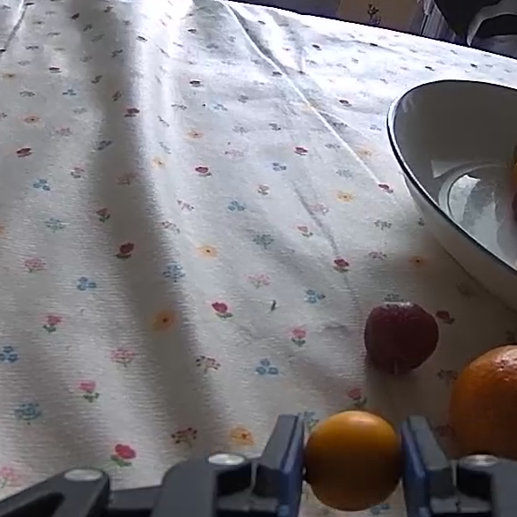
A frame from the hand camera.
To find the small red fruit at 400,333 in a copy of this photo rotated 180 degrees, should you look on the left or right?
Left
Which side edge, right or left, would the white plate at 454,134 leave the frame through if it took the longest horizontal path out?
Left
